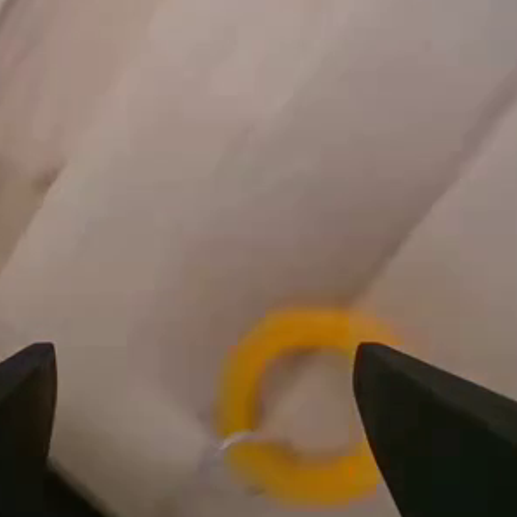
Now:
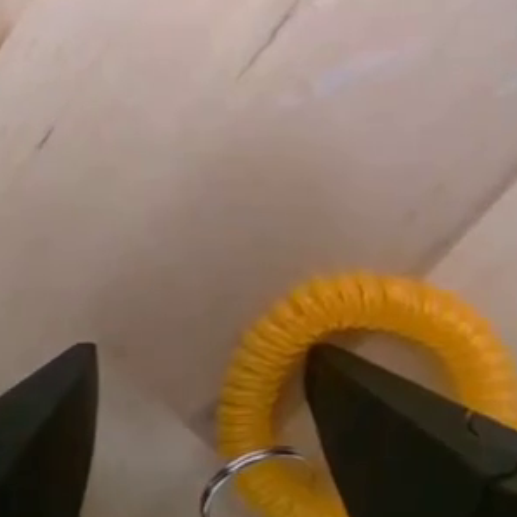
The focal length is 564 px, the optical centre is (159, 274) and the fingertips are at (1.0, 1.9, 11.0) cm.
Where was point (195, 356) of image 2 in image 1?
[201, 368]
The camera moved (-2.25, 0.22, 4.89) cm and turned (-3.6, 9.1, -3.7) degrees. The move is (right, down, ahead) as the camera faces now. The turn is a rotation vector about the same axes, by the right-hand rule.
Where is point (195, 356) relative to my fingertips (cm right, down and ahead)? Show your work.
In image 1: (201, 368)
Lens distortion: small
Without the rotation = (201, 368) rotated by (3.6, -9.1, 3.7) degrees = (106, 332)
Disparity in x = 106 - 195 = -89 px
Pixels from centre = 106 - 159 = -53 px
Depth = (focal length × move right - pixels from centre × move ahead) / disparity = (564 × (-2.25) - (-53) × 4.89) / (-89) = (-1269 - (-259.17)) / (-89) = -1009.83 / (-89) = 11.3 cm
Right of the camera = (x - centre x) × depth / focal length = (195 - 159) × 11.3 / 564 = 0.7 cm
Down from the camera = (y - centre y) × depth / focal length = (356 - 274) × 11.3 / 564 = 1.6 cm
From the fingertips = (right, down, depth) - fingertips = (0.7, 1.6, 11.3) - (1.0, 1.9, 11.0) = (-0.3, -0.3, 0.3) cm
Between the fingers? yes
